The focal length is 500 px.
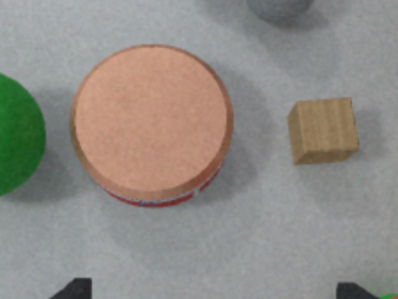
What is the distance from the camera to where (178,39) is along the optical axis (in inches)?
11.95

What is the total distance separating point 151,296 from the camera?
26.4 cm

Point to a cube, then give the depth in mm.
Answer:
[322, 131], 261 mm

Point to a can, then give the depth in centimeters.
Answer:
(151,124), 25.2 centimeters

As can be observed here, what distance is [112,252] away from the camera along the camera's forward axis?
0.269 metres

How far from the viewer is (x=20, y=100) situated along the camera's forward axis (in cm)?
23.7
